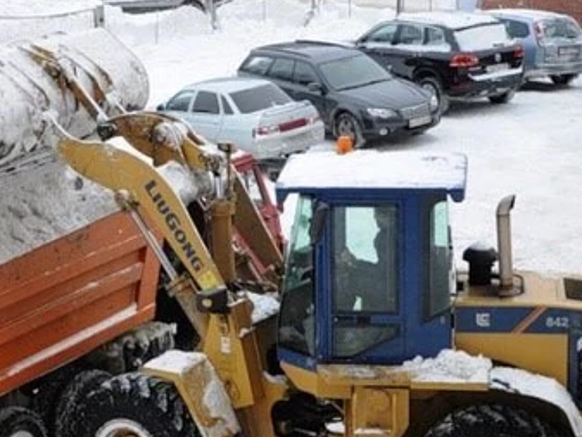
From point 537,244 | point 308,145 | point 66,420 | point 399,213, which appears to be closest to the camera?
point 399,213

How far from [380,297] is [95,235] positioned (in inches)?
116

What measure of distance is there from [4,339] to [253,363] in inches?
71.4

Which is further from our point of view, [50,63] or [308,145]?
[308,145]

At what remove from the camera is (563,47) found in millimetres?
27337

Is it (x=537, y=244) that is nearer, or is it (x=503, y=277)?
(x=503, y=277)

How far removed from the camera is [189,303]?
1068 cm

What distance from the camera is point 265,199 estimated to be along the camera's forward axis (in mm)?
15186

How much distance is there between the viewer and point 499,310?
9.88 meters

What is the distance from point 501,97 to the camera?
2627cm

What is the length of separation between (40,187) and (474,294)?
3.61 metres

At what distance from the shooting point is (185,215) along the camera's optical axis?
10422 mm

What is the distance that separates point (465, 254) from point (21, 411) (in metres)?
3.38

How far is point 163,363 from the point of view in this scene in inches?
410

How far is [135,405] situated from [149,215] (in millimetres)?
1306

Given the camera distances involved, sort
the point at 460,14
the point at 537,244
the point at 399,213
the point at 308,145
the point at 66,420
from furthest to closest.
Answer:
the point at 460,14 → the point at 308,145 → the point at 537,244 → the point at 66,420 → the point at 399,213

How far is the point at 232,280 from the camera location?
11.2 m

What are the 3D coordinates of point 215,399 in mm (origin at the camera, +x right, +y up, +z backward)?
(-511, -1220, -10272)

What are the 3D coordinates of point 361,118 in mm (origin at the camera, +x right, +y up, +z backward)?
(1068, 1515, -23263)

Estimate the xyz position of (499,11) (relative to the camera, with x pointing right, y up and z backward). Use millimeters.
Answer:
(3916, 3891, -29063)

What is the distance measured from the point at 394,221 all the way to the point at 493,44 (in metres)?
16.9

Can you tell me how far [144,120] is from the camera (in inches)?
444
